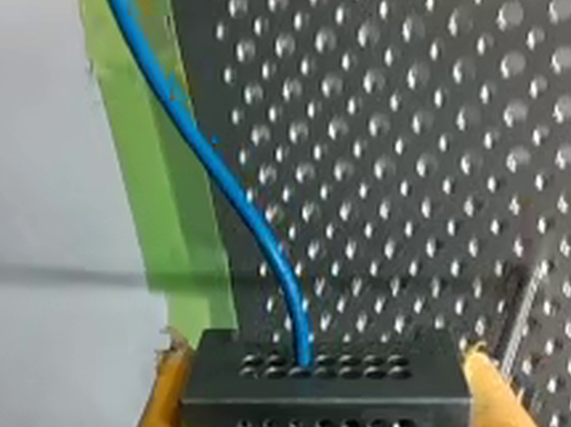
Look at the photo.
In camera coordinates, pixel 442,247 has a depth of 372 mm.
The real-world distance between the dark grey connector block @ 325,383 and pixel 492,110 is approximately 254 mm.
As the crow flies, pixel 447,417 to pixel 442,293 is 275 mm.
